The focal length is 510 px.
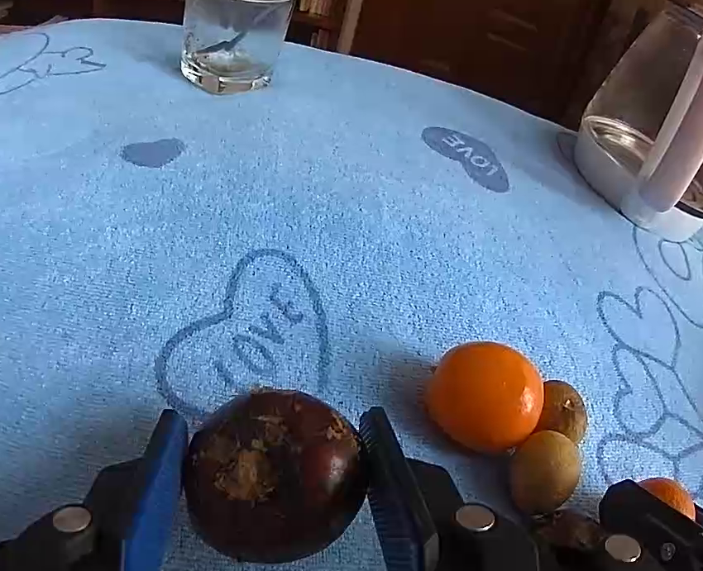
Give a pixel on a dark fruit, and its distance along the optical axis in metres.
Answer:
(273, 474), 0.101 metres

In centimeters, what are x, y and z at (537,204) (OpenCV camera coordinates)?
(12.6, -5.4, 32.5)

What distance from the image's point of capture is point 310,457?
10.3 cm

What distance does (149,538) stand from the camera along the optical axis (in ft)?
0.246

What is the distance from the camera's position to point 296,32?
4.875ft

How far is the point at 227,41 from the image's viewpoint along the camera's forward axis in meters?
0.311

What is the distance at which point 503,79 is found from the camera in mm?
1682

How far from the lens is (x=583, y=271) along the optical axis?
280mm

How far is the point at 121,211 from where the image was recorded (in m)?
0.201

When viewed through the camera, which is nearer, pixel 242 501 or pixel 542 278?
pixel 242 501

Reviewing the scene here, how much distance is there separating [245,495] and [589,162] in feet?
1.329

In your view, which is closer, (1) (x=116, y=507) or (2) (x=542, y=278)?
(1) (x=116, y=507)

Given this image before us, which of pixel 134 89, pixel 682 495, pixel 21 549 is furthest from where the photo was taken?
pixel 134 89

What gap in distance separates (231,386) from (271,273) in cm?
5.7

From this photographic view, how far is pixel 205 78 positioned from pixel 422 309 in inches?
9.02

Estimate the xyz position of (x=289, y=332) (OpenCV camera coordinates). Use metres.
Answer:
(-0.022, 0.017, 0.185)

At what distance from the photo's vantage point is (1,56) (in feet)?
0.927
